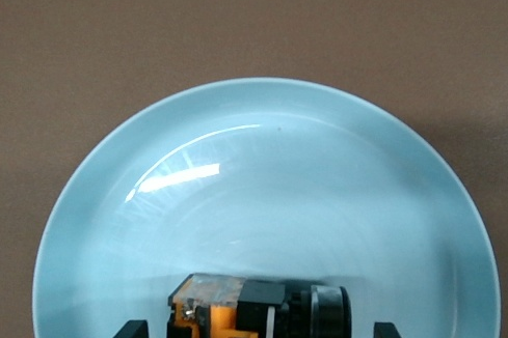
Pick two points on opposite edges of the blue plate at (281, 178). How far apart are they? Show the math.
Physical size: about 17.9 cm
Edge pixels: (37, 258), (492, 258)
Apparent size = 492 - 37 = 455 px
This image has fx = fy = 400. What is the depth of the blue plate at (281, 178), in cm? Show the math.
Distance from the camera = focal length * physical size / apparent size = 400 * 17.9 / 455 = 15.7 cm
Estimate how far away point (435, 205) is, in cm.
16.1
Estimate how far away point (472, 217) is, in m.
0.156
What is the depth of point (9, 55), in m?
0.174
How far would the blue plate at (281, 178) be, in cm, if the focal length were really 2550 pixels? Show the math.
Distance from the camera = focal length * physical size / apparent size = 2550 * 17.9 / 455 = 100.3 cm
